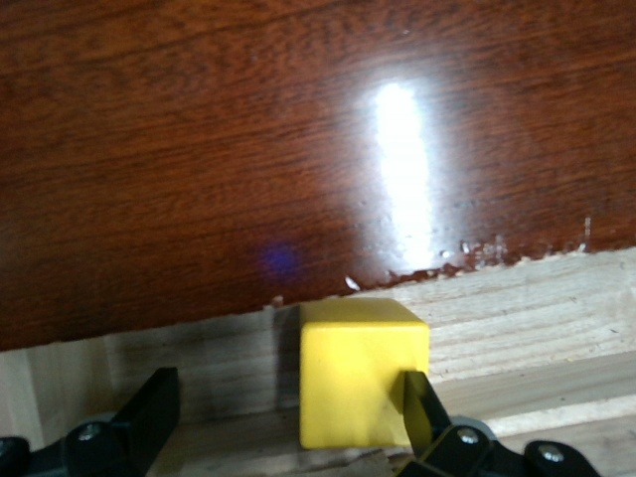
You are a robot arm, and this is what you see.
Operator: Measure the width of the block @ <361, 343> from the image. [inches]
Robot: Best guess: 1.5 inches.
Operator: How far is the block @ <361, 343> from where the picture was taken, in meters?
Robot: Roughly 0.145 meters.
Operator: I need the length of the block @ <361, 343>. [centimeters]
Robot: I'd guess 6.2 centimeters.
